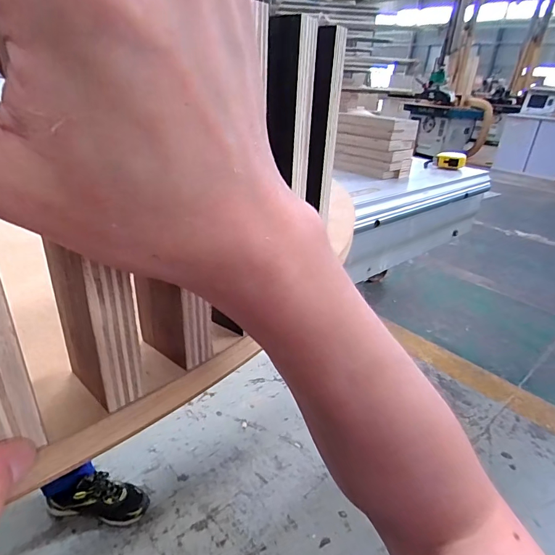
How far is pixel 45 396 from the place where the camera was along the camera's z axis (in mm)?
177

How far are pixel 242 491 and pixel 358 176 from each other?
0.891m

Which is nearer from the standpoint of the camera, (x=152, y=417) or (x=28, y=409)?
(x=28, y=409)

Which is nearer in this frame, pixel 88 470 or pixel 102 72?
pixel 102 72

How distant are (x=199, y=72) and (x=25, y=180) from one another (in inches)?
1.99

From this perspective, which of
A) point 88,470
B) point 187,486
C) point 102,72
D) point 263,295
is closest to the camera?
point 102,72

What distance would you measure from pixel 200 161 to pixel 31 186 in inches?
1.64

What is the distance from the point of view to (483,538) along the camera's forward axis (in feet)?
0.708

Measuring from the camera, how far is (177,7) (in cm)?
9.1

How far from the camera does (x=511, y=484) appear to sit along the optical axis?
1.100 metres

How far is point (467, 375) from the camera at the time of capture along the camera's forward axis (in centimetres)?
153.4

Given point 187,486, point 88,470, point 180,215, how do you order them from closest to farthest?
point 180,215
point 88,470
point 187,486

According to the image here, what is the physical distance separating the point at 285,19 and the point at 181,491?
1.185 meters

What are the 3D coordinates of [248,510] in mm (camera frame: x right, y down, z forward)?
(-78, 619, 1036)

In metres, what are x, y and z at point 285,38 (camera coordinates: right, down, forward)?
(0.004, -0.122, 0.200)

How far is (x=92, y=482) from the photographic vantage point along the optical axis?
0.992m

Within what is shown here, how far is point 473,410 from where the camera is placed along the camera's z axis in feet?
4.593

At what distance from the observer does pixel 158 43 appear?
0.088 meters

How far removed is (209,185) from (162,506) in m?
1.158

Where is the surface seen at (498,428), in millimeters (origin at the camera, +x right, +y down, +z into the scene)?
(728, 497, 1288)

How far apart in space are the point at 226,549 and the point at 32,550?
0.463 m

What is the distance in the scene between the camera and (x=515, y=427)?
4.162 feet

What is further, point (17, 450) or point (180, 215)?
point (17, 450)
